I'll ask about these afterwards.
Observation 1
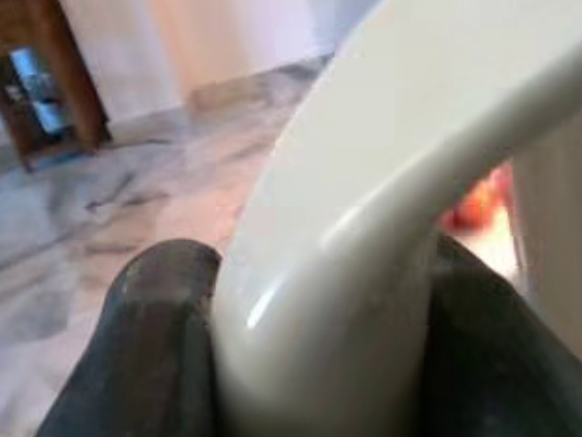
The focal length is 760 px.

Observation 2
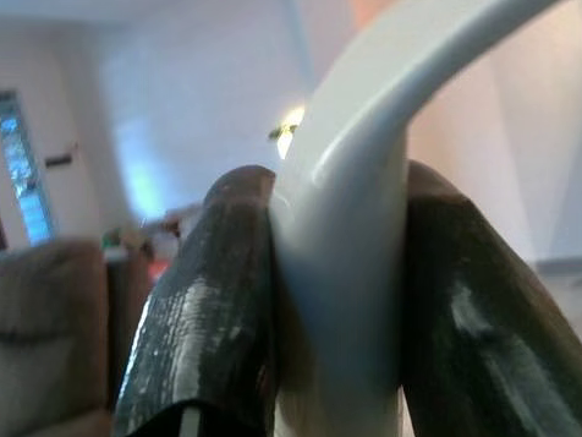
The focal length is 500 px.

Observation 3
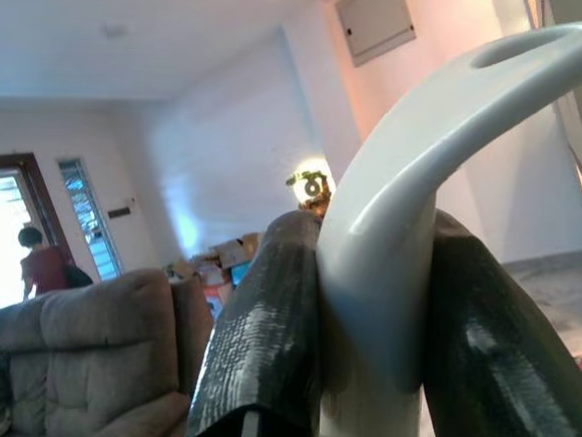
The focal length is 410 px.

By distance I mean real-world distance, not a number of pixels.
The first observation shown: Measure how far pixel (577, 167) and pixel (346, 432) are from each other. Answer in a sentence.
Measured point to point, pixel (577, 167) and pixel (346, 432) are 37 inches apart.
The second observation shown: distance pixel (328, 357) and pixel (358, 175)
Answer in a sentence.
From pixel (328, 357) to pixel (358, 175) it is 1 inch.
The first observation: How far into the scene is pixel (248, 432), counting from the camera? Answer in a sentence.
Pixel (248, 432) lies at roughly 3 inches from the camera.
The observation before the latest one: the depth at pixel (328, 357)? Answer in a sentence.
Pixel (328, 357) lies at roughly 3 inches from the camera.
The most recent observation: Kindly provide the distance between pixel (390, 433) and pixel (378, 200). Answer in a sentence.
The real-world distance between pixel (390, 433) and pixel (378, 200) is approximately 2 inches.
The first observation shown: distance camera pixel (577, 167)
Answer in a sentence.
The distance from the camera to pixel (577, 167) is 37 inches.
